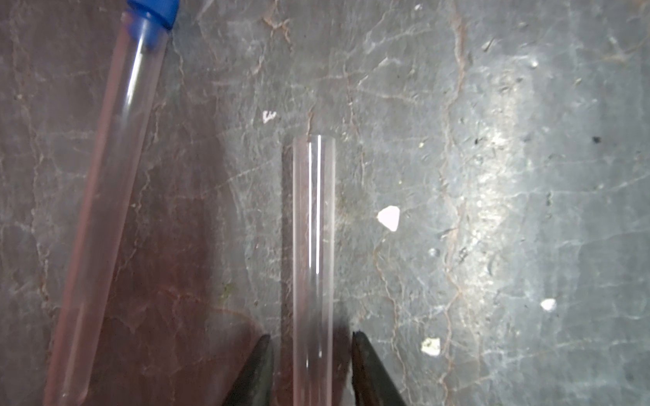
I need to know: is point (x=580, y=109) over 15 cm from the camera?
No.
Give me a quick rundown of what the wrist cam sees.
Two clear tubes lie on a dark grey, scratched and cracked surface with a few pale specks. The one on the left has a blue cap, and the one in the middle has no cap at its visible end. Two dark gripper tips sit either side of the middle tube at the bottom of the frame.
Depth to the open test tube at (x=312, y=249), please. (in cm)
About 10.2 cm.
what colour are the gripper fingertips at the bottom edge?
Black
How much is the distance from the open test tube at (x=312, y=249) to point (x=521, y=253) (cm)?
About 7.7 cm.
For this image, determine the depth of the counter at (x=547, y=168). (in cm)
About 9.8 cm.
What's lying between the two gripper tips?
A clear tube
